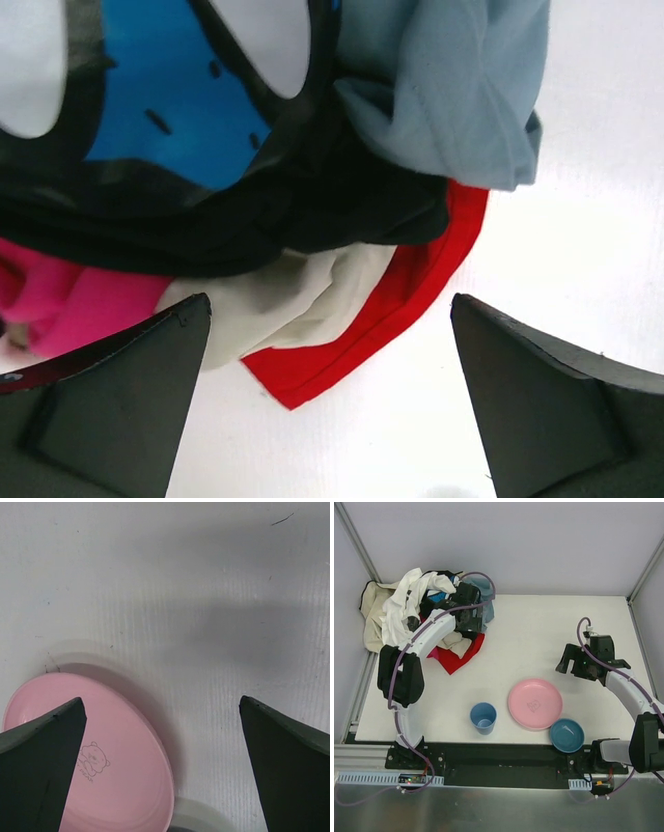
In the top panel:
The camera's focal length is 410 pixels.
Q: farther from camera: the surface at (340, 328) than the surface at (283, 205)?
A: Yes
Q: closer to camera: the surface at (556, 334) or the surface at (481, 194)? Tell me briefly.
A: The surface at (481, 194), it seems.
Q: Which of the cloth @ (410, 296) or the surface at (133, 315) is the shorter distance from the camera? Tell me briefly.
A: Looks like the surface at (133, 315).
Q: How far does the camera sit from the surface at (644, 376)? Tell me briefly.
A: Looks like 7.4 centimetres.
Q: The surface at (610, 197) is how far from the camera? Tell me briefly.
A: 24.6 centimetres, roughly.
